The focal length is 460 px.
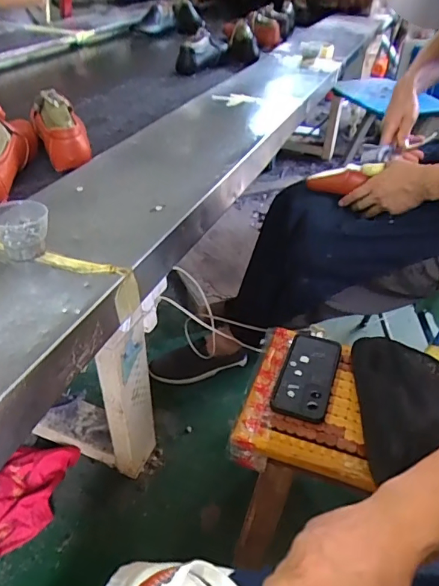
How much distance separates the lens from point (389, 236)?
91.3cm

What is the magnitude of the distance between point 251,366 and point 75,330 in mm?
964

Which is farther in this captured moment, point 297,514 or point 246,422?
point 297,514

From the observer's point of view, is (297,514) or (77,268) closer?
(77,268)

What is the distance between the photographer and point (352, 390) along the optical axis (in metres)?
0.703

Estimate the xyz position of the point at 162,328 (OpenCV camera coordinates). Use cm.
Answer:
(-18.1, 11.2, 147.9)

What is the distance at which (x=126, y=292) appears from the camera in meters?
0.514

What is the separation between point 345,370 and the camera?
0.732 metres

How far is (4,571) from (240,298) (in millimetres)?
924

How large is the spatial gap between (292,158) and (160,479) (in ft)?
7.358

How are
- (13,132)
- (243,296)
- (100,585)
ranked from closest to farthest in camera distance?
(13,132) → (100,585) → (243,296)

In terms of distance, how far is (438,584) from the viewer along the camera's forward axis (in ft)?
1.378

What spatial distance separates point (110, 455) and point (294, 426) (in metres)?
0.546

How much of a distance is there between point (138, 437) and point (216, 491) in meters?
0.249

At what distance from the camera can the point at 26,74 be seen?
4.241ft

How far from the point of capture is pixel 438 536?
336 millimetres

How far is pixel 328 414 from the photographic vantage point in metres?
0.669

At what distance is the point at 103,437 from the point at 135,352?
31.3cm

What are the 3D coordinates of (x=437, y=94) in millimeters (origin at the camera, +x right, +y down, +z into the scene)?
(739, -674, 1571)

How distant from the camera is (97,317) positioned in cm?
47.4

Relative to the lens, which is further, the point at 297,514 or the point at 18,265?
the point at 297,514

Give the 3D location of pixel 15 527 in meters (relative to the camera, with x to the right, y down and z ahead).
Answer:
(-0.423, 0.488, 0.962)

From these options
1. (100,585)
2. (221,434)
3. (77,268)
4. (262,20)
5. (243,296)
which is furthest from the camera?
(262,20)
